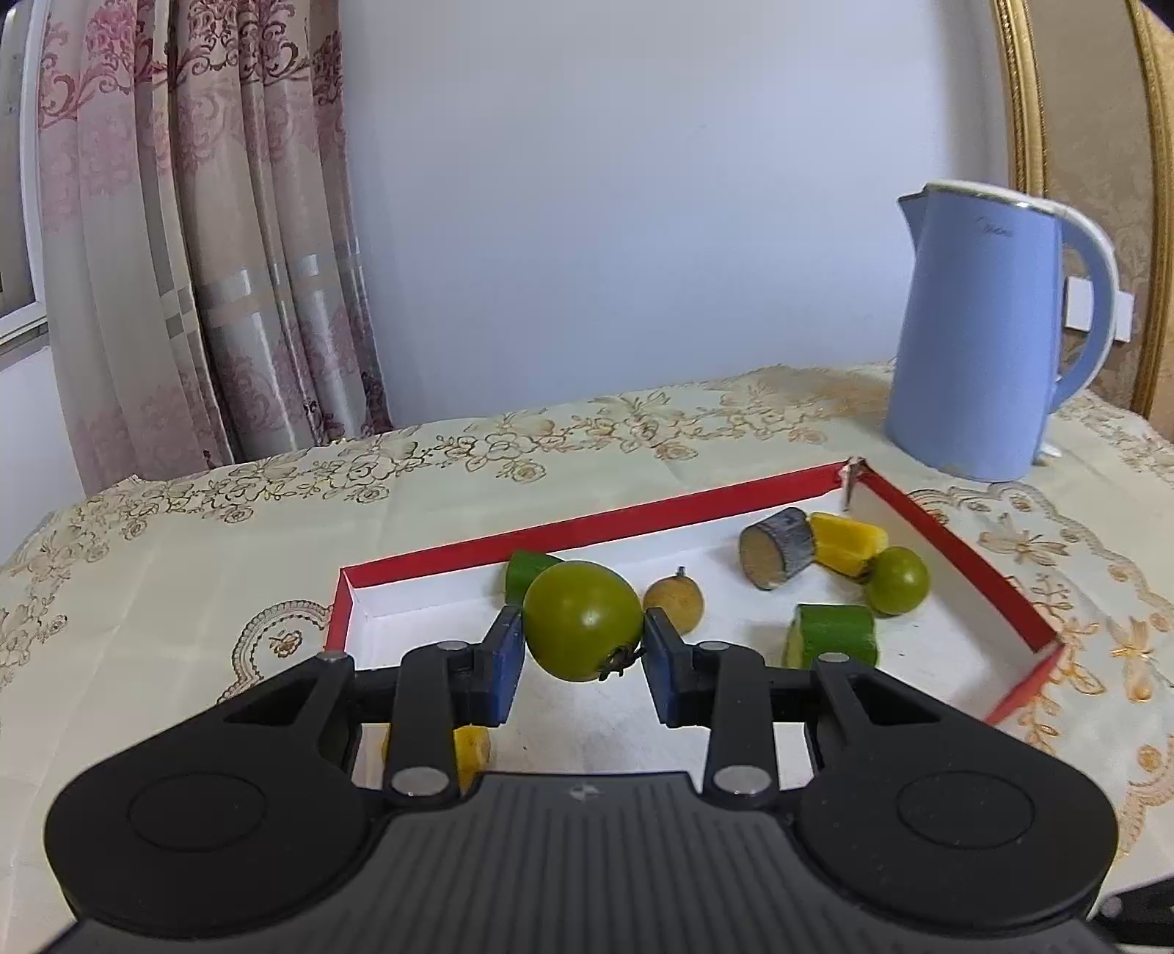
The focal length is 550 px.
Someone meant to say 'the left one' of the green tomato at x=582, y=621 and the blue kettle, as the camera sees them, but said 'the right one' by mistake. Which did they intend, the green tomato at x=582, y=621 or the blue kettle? the green tomato
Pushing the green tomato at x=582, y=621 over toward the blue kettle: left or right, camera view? right
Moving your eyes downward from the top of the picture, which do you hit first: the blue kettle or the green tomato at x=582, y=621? the blue kettle
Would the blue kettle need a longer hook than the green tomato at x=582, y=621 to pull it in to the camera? yes
